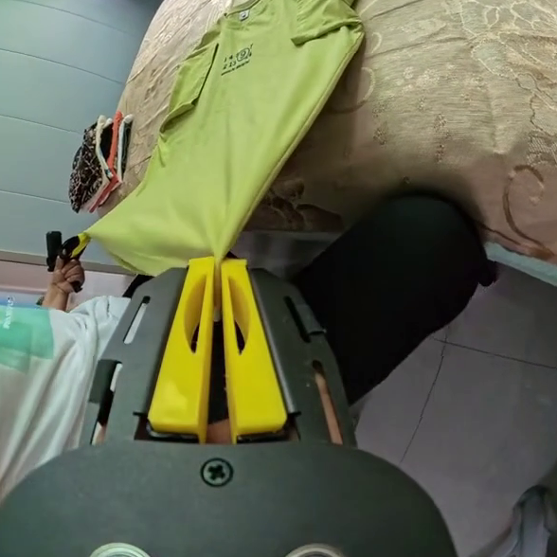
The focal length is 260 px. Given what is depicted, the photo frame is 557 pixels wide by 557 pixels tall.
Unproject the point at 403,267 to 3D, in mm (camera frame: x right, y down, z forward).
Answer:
(144, -12, 293)

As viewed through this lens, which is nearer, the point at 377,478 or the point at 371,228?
the point at 377,478

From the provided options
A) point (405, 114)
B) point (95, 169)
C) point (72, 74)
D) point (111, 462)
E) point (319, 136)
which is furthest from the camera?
point (72, 74)

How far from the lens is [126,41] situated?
1.554m

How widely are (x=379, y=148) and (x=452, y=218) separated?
121 millimetres

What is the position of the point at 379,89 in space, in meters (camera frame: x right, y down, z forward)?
(0.149, -0.250, 0.298)

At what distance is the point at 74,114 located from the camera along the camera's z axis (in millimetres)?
1439

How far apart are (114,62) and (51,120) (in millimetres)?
798

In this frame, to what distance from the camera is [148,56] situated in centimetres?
104.6

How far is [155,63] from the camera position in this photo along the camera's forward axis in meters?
0.925

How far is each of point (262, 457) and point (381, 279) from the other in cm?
28.8

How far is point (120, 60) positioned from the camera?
1583 millimetres

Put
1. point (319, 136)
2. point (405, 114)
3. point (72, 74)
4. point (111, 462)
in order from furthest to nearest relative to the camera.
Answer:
point (72, 74) → point (319, 136) → point (405, 114) → point (111, 462)

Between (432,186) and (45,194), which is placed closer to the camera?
(432,186)

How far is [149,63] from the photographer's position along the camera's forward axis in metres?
0.998

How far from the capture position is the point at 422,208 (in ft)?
0.946

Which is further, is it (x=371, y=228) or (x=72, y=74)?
(x=72, y=74)

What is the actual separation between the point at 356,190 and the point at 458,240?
0.149 meters

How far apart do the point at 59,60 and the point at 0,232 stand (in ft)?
4.975

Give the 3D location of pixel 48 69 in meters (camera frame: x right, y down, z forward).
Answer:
(-1.725, -1.704, 1.150)

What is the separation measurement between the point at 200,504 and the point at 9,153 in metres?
2.403

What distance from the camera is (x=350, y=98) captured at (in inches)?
12.79

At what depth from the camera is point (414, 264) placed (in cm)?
28.7
